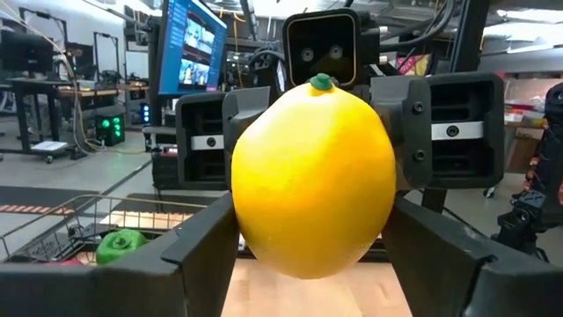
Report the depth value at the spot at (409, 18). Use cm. Close to 459.2 centimeters.
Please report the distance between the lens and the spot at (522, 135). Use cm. I'd estimate 384.2 centimeters.
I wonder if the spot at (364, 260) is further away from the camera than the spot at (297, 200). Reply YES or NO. YES
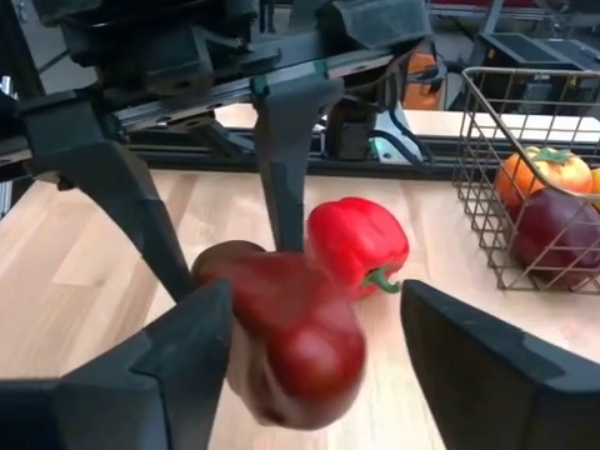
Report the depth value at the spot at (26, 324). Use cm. Close to 30.4 centimeters.
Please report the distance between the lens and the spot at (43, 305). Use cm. I'd estimate 31.8 centimeters.
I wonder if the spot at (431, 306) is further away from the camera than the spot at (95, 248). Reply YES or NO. NO
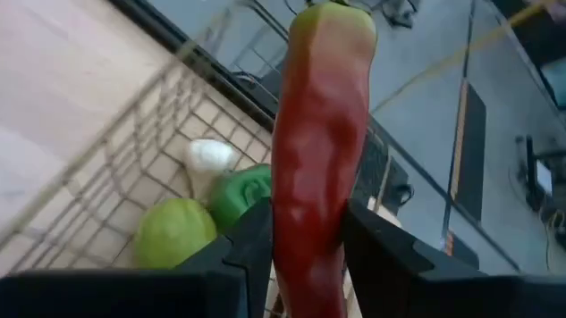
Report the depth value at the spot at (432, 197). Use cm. Close to 217.1 centimeters.
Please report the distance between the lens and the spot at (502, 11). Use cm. I'd estimate 428.8 centimeters.
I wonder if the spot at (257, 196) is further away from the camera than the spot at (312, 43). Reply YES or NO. YES
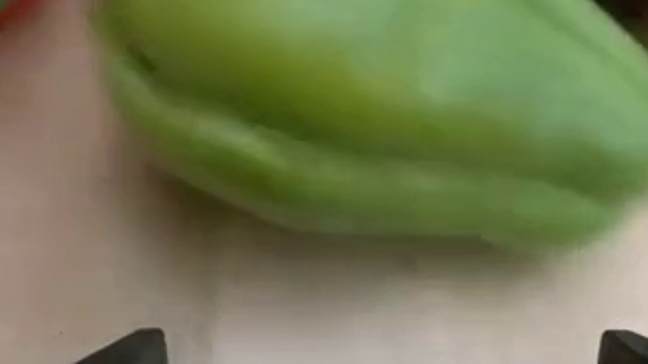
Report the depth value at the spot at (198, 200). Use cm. Close to 13.2 centimeters.
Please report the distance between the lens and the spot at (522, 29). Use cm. I'd estimate 10.6 centimeters.
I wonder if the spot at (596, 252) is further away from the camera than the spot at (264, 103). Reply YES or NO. YES
